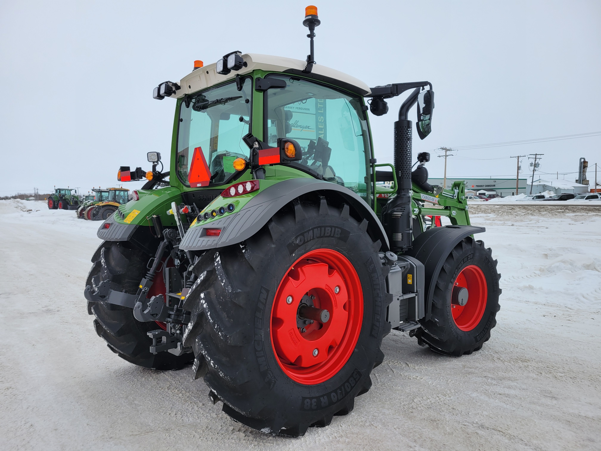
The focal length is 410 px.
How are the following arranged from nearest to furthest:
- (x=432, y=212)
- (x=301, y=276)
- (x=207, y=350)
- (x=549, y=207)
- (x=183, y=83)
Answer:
(x=207, y=350), (x=301, y=276), (x=183, y=83), (x=432, y=212), (x=549, y=207)

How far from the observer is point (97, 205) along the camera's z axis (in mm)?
23750

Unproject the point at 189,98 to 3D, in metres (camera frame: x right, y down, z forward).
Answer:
(-0.95, -1.09, 3.50)

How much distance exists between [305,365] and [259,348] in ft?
1.67

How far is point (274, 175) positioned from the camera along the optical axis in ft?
8.98

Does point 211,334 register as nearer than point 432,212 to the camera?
Yes

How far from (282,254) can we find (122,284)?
4.99ft

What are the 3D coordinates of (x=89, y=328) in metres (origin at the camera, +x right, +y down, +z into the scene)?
(-2.35, 1.14, 4.55)

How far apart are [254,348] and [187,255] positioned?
0.80 metres

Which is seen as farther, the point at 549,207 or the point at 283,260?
the point at 549,207

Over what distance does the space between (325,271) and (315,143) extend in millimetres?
1058

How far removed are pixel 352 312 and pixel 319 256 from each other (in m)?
0.49

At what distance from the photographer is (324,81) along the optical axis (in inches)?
125

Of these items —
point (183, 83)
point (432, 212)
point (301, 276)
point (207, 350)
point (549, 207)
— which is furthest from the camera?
point (549, 207)

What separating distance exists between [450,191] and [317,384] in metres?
3.22

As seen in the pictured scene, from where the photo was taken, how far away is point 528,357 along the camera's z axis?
3617 mm

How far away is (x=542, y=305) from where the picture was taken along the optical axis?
5301 millimetres

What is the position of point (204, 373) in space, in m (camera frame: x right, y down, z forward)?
(-0.52, 0.80, 2.22)

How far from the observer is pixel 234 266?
2225 mm

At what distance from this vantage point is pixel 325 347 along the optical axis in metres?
2.70

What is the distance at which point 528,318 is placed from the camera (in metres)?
4.78

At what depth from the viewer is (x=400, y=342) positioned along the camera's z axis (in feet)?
13.7

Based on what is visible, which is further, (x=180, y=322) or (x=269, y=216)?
(x=180, y=322)
